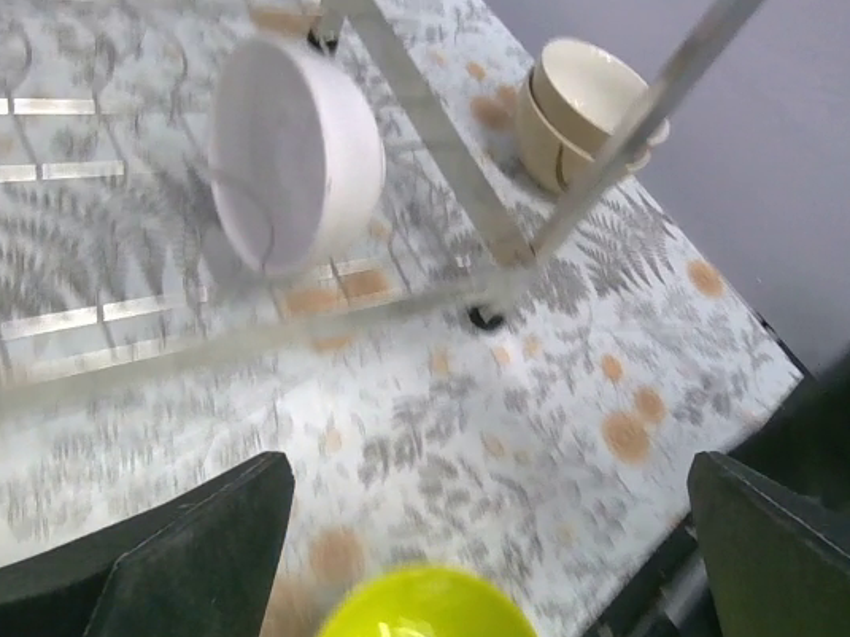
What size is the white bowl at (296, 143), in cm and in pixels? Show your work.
Physical span ≈ 10.0 cm
Opposite edges: (297, 43), (297, 272)
Span in pixels = 272 - 43 = 229 px
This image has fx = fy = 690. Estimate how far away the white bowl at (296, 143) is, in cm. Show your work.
Depth = focal length * physical span / span in pixels = 690 * 10.0 / 229 = 30.1 cm
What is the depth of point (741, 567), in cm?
11.8
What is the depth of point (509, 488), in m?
0.408
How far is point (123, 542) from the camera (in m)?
0.091
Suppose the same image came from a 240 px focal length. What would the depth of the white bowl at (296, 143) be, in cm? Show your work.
Depth = focal length * physical span / span in pixels = 240 * 10.0 / 229 = 10.5 cm
